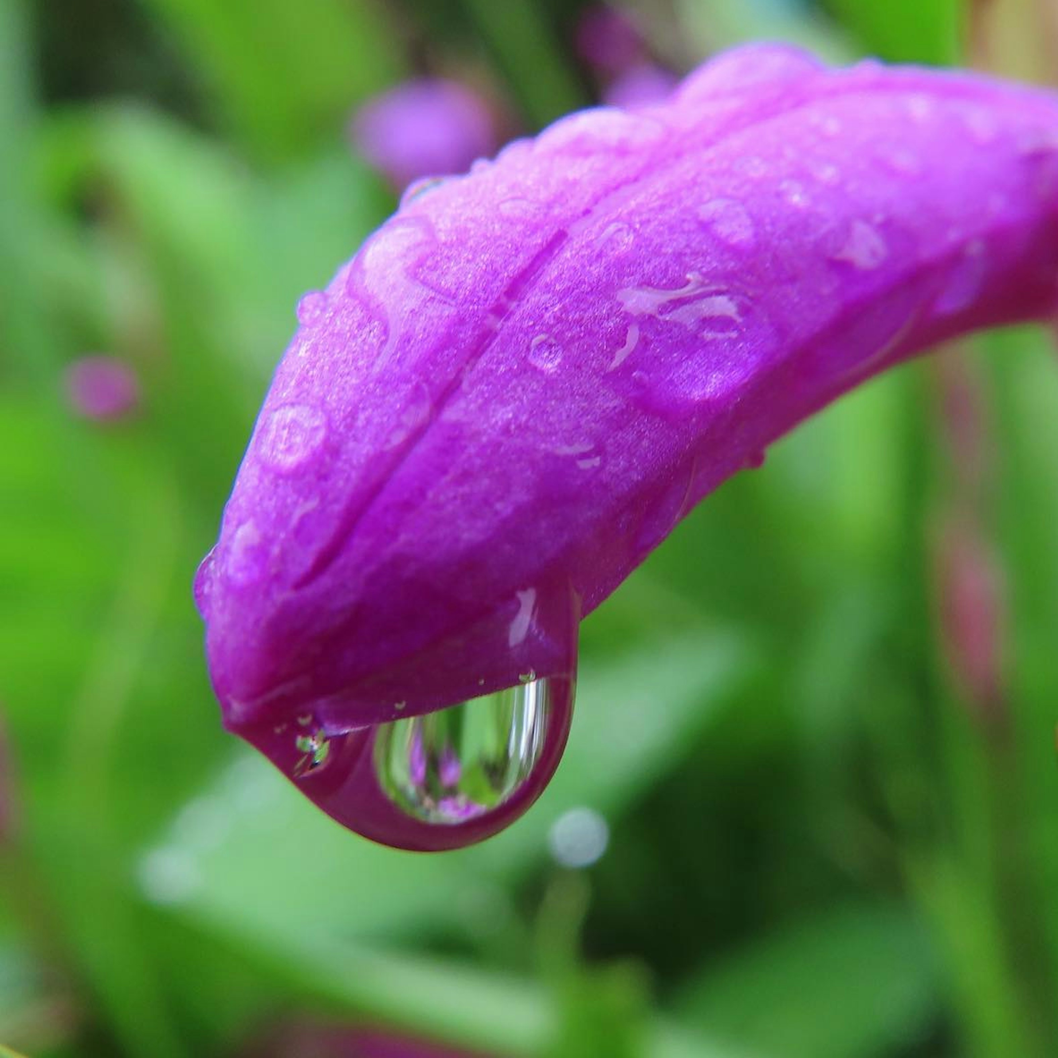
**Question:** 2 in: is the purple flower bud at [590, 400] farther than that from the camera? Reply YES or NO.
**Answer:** NO

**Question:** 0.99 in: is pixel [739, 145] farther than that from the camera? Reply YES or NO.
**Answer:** YES

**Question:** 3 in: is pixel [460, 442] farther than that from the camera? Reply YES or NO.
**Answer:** NO

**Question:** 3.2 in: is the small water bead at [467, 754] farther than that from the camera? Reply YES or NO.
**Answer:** NO

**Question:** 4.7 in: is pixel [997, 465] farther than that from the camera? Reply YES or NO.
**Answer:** NO

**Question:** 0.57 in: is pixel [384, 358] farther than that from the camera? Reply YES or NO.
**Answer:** YES

